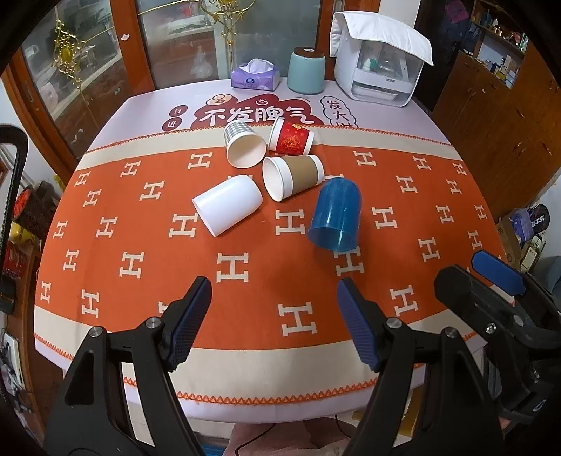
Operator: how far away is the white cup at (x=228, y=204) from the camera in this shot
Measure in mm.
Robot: About 301 mm.
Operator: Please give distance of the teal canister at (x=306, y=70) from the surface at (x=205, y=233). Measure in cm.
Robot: I get 51.7 cm.
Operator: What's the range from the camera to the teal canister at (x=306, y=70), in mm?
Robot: About 501 mm from the camera.
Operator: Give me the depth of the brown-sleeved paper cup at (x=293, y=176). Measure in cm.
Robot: Roughly 32.1 cm from the viewpoint.
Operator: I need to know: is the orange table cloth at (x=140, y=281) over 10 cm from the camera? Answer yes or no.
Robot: Yes.
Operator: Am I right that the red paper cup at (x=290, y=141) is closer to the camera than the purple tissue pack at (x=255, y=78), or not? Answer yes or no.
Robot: Yes.
